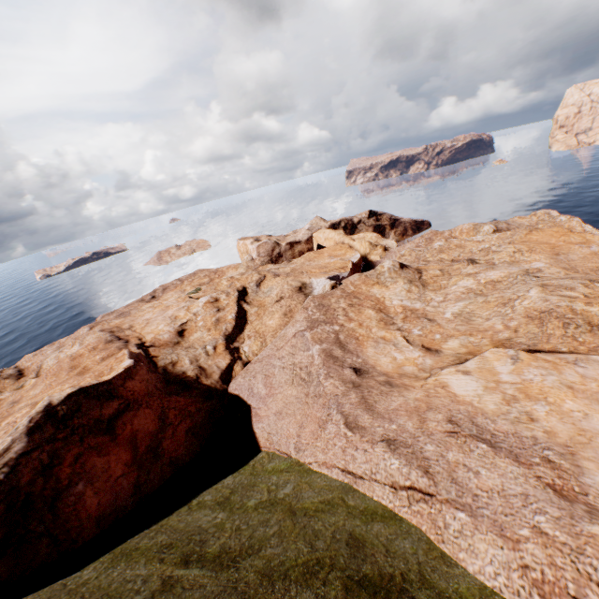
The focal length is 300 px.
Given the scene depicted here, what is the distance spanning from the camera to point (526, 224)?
5372 centimetres

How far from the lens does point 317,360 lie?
24203mm

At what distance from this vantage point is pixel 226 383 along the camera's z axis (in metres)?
29.3

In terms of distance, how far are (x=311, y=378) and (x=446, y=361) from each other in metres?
10.2

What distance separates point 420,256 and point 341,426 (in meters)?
34.2

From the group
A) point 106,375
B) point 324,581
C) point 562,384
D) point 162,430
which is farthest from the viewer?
point 106,375

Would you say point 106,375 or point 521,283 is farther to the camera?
point 521,283

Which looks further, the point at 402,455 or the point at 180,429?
the point at 180,429

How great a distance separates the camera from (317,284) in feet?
129

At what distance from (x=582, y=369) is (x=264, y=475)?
19812mm

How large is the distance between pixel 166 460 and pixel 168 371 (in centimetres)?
1185

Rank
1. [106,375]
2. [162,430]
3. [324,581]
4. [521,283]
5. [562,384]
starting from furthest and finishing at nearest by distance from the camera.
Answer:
[521,283] > [106,375] > [162,430] > [562,384] > [324,581]

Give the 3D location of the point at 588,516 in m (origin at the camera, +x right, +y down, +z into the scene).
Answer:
(10.42, 7.82, 10.81)

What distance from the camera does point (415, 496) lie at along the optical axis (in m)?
13.6

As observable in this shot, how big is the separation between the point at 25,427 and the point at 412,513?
61.1 feet

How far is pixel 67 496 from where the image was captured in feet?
44.9

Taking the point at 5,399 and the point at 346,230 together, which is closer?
the point at 5,399

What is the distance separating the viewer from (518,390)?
17.2m

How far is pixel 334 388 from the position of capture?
69.0 feet

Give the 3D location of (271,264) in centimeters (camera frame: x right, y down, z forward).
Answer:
(-633, -805, 6869)

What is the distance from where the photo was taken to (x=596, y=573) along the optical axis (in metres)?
9.66

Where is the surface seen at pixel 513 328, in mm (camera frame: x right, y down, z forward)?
(16301, 2176, 22828)

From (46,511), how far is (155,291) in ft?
178
